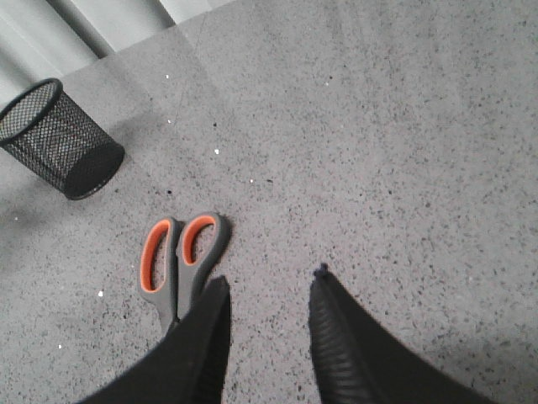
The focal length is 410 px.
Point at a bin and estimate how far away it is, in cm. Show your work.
Location: (59, 138)
Edges: (29, 169), (88, 115)
Apparent size = √((88 - 29)² + (169 - 115)²) = 80 px
True size ≈ 8.0 cm
Distance = focal length · true size / apparent size = 410 · 8.0 / 80 = 41.0 cm
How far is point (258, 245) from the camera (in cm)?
30.1
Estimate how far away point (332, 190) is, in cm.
30.1
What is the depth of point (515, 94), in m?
0.280
